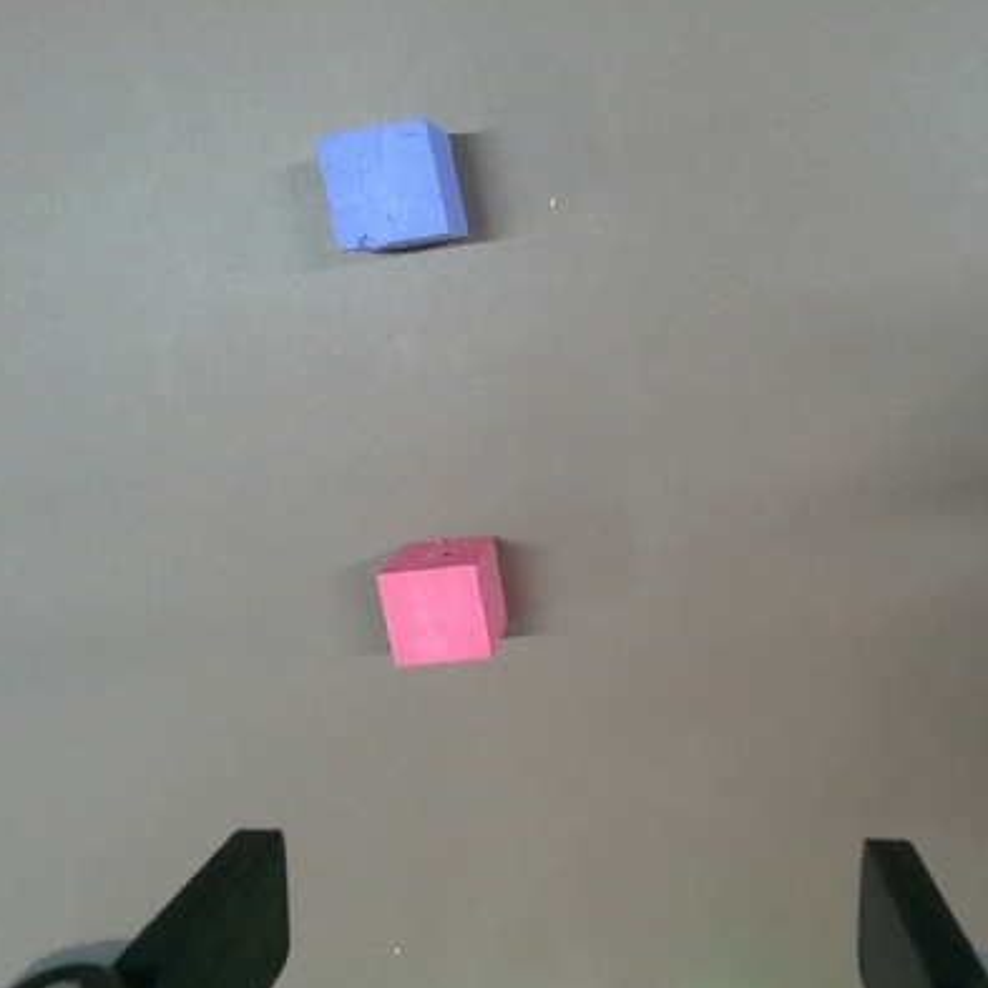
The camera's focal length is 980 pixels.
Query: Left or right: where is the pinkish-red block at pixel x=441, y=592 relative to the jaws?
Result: Left, I think.
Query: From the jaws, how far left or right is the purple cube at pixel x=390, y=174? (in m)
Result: Close to 0.119 metres to the left.
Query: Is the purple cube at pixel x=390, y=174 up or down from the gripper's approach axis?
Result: You'd move up.
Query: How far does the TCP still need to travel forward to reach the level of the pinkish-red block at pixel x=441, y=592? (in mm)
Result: About 408 millimetres.
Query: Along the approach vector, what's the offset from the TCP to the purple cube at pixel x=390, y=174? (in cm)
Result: The purple cube at pixel x=390, y=174: 36.7 centimetres.
